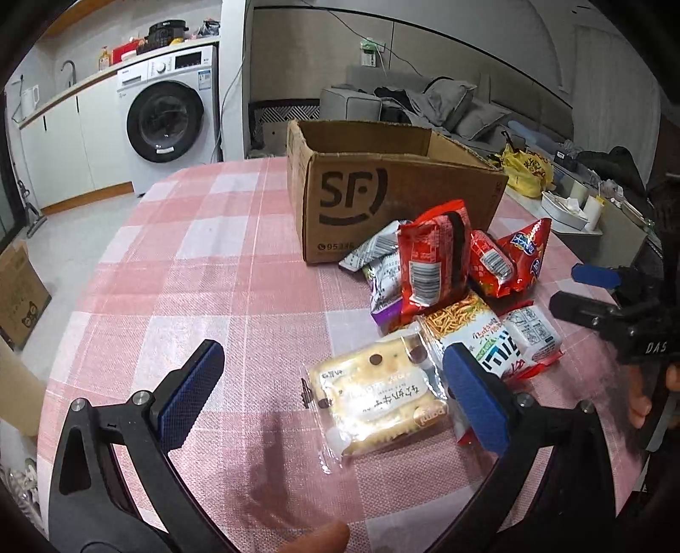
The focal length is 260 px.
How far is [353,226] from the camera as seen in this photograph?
22.4 cm

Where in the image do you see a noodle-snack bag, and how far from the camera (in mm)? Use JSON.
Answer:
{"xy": [463, 323], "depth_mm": 154}

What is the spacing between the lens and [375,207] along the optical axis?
21.7 cm

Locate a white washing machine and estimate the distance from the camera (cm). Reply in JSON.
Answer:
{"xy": [170, 115], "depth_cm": 120.2}

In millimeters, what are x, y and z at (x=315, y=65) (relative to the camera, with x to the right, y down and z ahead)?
(-153, -1632, 1644)

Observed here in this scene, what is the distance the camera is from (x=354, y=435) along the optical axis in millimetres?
112

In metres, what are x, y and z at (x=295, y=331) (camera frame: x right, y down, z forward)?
(-0.029, 0.047, 0.188)

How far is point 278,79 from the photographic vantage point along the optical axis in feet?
5.49

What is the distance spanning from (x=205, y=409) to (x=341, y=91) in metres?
1.82

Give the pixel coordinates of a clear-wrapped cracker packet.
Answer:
(378, 404)

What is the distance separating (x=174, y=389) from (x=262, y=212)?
0.914 ft

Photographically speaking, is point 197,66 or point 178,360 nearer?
point 178,360

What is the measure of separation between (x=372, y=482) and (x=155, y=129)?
6.251 ft

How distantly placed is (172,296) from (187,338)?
52 mm

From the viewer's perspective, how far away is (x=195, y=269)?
0.751ft

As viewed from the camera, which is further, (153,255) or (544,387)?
(153,255)

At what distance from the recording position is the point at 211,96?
1159mm

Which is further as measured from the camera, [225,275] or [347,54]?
[347,54]

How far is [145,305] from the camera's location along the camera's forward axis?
185mm

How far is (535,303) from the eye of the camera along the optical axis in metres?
0.23

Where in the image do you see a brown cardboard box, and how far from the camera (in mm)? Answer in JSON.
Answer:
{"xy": [383, 187], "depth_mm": 206}
